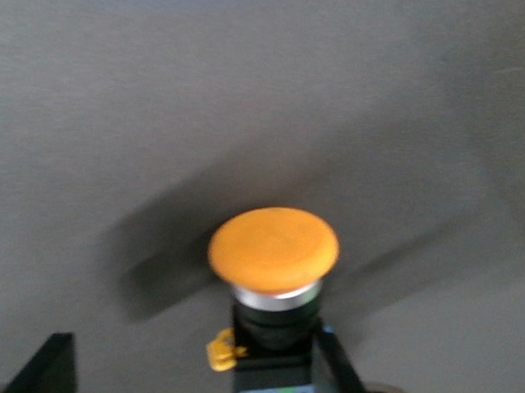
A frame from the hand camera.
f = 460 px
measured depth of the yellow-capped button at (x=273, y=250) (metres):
0.138
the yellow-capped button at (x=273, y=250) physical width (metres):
0.040
